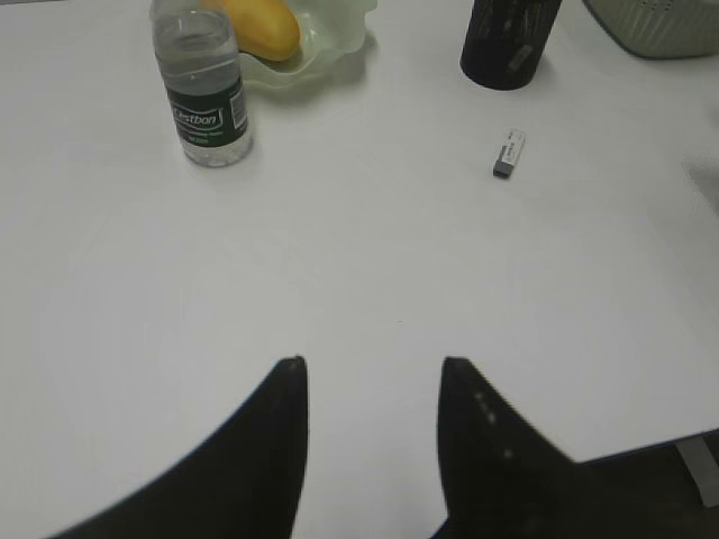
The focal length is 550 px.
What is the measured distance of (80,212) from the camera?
443 mm

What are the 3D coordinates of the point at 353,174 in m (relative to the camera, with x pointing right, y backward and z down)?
(-0.011, -0.498, -0.070)

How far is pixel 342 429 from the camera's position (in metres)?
0.356

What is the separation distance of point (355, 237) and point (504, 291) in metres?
0.127

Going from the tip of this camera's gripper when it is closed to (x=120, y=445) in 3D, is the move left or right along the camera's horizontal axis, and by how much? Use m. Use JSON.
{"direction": "left", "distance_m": 0.151}

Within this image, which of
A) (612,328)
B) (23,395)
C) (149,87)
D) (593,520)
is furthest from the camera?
(149,87)

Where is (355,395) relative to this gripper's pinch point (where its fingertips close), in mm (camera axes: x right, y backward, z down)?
(-9, -251, 64)

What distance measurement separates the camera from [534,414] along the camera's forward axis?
37.4cm

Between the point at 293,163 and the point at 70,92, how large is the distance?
22.7cm

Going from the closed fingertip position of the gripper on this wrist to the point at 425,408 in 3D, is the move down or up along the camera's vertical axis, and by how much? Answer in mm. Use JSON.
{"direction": "down", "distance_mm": 72}

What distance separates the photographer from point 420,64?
609mm

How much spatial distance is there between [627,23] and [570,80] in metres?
0.103

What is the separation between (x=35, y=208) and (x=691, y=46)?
68.2 cm

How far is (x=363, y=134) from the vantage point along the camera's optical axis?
20.93 inches

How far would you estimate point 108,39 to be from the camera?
58.2cm

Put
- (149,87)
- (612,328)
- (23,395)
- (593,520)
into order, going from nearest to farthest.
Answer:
(593,520) < (23,395) < (612,328) < (149,87)

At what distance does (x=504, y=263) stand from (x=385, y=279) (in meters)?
0.101

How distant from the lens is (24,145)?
48.0 centimetres

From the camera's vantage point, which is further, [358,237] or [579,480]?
[358,237]

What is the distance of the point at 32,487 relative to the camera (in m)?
0.320

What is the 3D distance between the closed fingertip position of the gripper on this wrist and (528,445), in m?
0.043

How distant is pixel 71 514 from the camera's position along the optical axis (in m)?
0.314

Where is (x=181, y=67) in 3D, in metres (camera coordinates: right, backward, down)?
(-0.133, -0.400, -0.133)

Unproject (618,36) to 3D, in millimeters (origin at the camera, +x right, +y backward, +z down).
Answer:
(298, -657, -254)

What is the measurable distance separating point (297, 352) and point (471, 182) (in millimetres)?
229

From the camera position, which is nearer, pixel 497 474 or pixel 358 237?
pixel 497 474

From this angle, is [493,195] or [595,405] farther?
[493,195]
